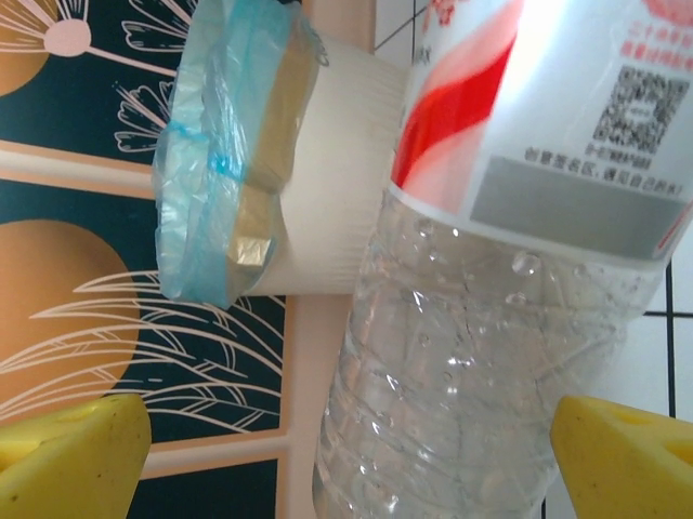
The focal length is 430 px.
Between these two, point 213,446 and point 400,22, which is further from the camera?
point 400,22

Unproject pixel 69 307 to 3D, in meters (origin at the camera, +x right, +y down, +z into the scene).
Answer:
(-0.321, 0.053, 0.495)

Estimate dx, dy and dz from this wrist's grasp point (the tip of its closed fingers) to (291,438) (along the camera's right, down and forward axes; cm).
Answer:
(-7.8, 22.4, 53.0)

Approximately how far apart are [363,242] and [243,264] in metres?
0.104

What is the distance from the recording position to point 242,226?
267 millimetres

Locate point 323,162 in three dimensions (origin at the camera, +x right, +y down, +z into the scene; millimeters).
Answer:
(-15, -68, 295)

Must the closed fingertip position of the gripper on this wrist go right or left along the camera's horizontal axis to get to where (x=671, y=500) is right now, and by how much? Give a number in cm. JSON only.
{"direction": "right", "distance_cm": 4.6}

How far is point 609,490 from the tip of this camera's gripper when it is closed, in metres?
0.050

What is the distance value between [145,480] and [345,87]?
51.6cm

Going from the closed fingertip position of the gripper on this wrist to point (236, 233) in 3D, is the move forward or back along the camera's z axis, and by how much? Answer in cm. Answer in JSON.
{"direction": "forward", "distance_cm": 17.3}

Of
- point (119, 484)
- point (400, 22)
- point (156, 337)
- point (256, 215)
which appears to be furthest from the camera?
point (400, 22)

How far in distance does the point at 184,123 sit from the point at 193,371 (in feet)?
1.024

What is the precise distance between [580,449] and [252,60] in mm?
263

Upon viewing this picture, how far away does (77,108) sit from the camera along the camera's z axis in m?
0.509

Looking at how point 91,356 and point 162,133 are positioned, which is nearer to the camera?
point 162,133

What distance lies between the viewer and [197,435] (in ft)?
1.835

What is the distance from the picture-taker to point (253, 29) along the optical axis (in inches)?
10.63

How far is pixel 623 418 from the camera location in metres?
0.079

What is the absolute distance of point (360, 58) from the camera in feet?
1.106

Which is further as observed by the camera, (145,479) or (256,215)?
(145,479)

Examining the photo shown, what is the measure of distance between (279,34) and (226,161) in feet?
0.322

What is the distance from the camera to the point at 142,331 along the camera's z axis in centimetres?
53.3

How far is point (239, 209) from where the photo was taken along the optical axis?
263mm

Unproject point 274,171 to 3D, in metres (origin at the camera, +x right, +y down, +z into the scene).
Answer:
(-0.044, -0.058, 0.272)

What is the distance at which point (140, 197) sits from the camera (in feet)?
1.769

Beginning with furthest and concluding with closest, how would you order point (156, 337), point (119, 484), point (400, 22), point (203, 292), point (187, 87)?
point (400, 22) → point (156, 337) → point (187, 87) → point (203, 292) → point (119, 484)

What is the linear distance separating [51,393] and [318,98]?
1.483 feet
